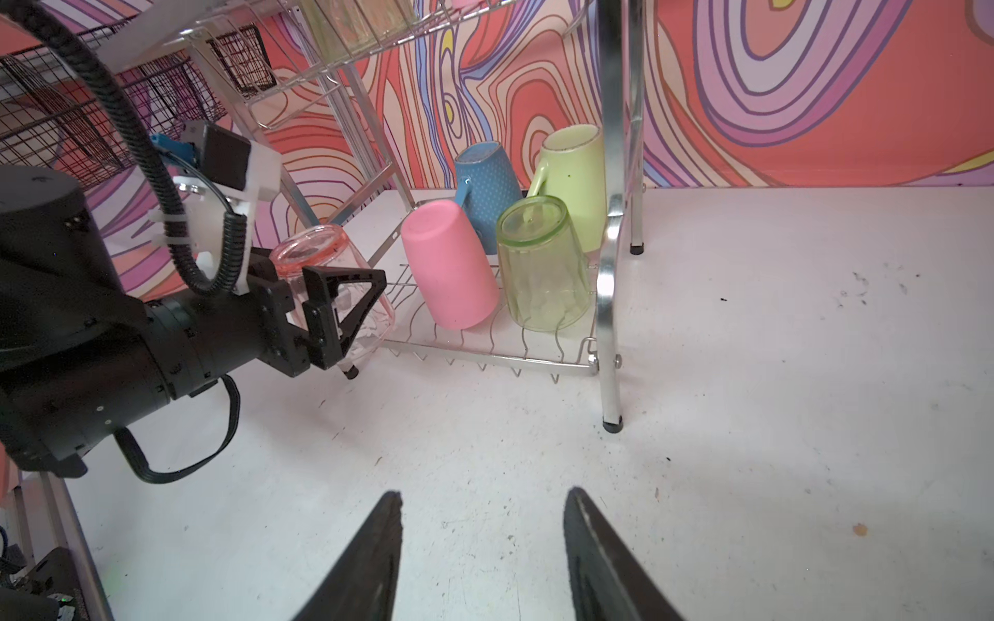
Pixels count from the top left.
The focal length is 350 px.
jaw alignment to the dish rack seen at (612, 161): 8.8 cm right; 6.8 cm up
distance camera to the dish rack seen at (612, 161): 21.6 cm
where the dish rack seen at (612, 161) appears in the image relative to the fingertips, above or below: above
